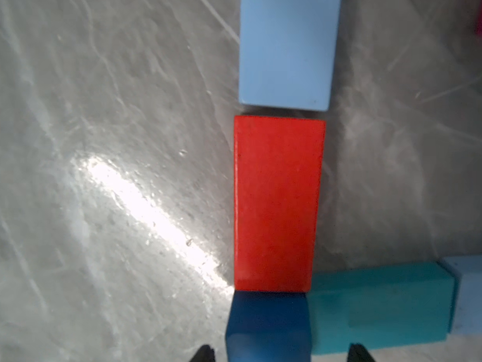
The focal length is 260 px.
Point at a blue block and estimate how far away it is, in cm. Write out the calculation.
Pixel: (289, 14)
Opposite edges: (240, 45), (334, 47)
Span in the image = sqrt((334 - 240)**2 + (47 - 45)**2) = 94 px
Actual span ~ 2.8 cm
Depth = focal length * actual span / span in the image = 260 * 2.8 / 94 = 7.7 cm
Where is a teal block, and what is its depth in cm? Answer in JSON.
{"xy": [380, 307], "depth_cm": 10.8}
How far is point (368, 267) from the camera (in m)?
0.118
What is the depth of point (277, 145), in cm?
8.5
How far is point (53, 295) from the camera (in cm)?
11.6
